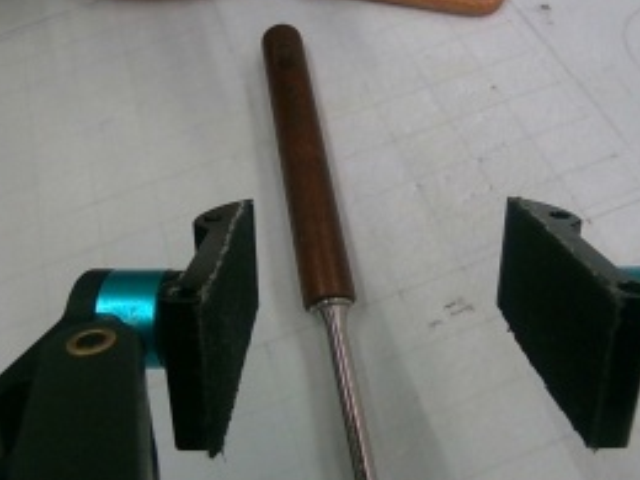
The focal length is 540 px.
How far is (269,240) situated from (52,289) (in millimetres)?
81

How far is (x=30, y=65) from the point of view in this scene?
0.826ft

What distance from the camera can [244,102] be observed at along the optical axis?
0.225 metres

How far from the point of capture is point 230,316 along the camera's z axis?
0.085 meters

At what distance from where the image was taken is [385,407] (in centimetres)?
16.3

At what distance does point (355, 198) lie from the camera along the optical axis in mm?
197

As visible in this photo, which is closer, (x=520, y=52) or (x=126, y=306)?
(x=126, y=306)

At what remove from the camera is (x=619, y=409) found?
0.245ft

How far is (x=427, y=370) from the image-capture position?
0.166 m

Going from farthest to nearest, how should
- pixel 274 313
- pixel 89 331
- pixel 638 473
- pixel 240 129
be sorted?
pixel 240 129 → pixel 274 313 → pixel 638 473 → pixel 89 331

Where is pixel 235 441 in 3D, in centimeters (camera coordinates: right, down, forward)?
(-2.6, 6.1, 16.4)

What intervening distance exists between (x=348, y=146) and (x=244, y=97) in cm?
5.2

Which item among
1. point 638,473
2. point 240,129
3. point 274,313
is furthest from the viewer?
point 240,129

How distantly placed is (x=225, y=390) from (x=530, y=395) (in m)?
0.111

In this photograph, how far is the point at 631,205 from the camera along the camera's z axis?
0.598ft

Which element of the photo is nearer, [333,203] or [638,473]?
[638,473]

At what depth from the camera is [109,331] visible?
0.071 metres

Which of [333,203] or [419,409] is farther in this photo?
[333,203]

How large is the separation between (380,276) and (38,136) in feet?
0.528

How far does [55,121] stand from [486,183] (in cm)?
18.4

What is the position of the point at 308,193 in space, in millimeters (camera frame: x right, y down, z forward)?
(-4, -16, 185)

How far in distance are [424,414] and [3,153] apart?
201 millimetres

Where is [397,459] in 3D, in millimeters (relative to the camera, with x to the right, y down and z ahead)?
(23, 63, 156)
